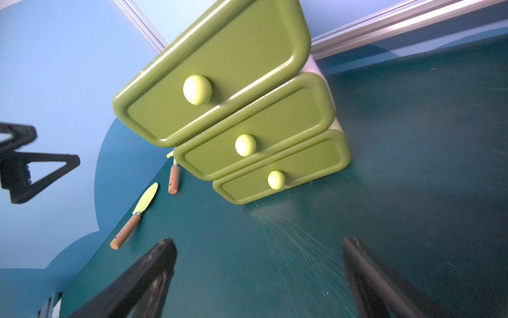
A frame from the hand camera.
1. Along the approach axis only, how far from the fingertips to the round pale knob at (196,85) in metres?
0.091 meters
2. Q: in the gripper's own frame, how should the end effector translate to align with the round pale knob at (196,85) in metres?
0.048 meters left, 0.067 meters up
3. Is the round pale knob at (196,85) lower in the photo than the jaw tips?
No
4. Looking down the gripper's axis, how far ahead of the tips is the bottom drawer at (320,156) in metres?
0.135 meters
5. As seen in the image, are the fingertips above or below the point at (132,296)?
Above
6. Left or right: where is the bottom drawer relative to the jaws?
Right
